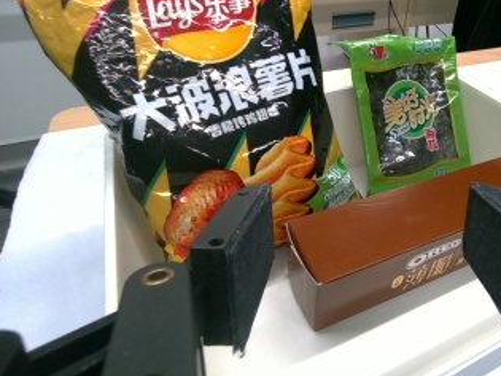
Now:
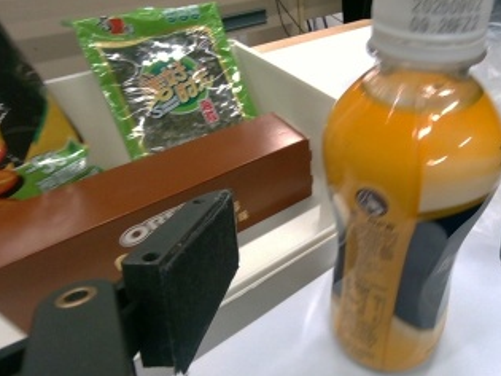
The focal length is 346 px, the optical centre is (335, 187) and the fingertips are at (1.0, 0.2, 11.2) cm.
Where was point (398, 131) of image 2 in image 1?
out of view
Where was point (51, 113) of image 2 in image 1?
[334, 130]
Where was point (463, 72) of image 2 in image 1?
out of view
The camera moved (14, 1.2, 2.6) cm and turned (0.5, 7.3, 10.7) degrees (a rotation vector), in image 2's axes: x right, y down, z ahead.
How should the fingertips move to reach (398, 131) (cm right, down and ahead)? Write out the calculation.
In image 1: out of view, so can't triangulate
Depth ~ 9.3 cm
Right of the camera = (x - centre x) * depth / focal length = (398 - 335) * 9.3 / 346 = 1.7 cm
Down from the camera = (y - centre y) * depth / focal length = (131 - 187) * 9.3 / 346 = -1.5 cm
Offset = (right, down, depth) - fingertips = (1.7, -1.5, 9.3) - (1.0, 0.2, 11.2) = (0.7, -1.7, -1.9) cm
Would the fingertips close on that exact spot? no
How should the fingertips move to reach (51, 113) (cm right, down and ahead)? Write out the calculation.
In image 1: (334, 130)
Lens distortion: small
With the camera's turn undone = (334, 130) rotated by (-0.5, -7.3, -10.7) degrees = (280, 138)
Shift in x = 280 - 51 = 229 px
Pixels from centre = 280 - 335 = -55 px
Depth = (focal length * move right - pixels from centre * move ahead) / shift = (346 * 14 - (-55) * 2.6) / 229 = (4844 - (-143)) / 229 = 4987 / 229 = 21.8 cm
Right of the camera ~ -18.1 cm
Down from the camera ~ -4.7 cm
Offset = (right, down, depth) - fingertips = (-18.1, -4.7, 21.8) - (1.0, 0.2, 11.2) = (-19.1, -4.9, 10.6) cm
Would the fingertips close on that exact spot? no
